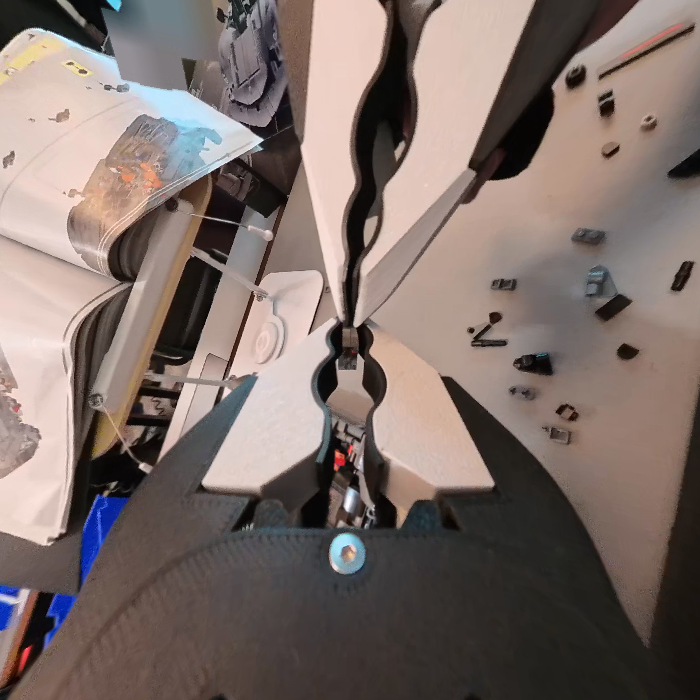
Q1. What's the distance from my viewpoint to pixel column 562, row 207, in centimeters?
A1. roughly 21.6 cm

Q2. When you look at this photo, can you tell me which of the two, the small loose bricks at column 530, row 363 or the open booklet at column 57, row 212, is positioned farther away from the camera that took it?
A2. the open booklet

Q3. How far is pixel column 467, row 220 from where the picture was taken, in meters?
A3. roughly 0.265 m

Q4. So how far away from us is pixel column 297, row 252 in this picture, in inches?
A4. roughly 17.5 in

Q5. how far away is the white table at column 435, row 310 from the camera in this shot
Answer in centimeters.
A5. roughly 26.4 cm

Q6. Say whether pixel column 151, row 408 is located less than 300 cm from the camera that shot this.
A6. yes

